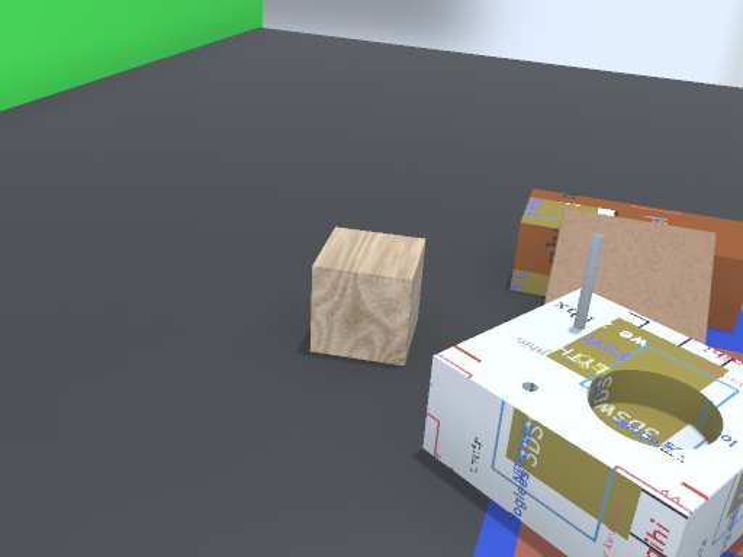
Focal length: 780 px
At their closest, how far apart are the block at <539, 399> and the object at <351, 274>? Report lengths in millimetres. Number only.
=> 47
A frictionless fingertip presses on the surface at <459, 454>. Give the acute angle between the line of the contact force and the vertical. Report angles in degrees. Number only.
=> 90
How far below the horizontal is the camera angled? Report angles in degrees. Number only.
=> 27
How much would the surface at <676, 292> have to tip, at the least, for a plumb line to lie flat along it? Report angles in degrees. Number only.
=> 56
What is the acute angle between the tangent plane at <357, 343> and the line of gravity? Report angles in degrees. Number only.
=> 0
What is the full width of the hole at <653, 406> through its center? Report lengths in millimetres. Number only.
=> 45
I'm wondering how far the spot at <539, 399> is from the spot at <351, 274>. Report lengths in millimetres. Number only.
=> 109
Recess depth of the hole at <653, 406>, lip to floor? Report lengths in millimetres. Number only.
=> 14
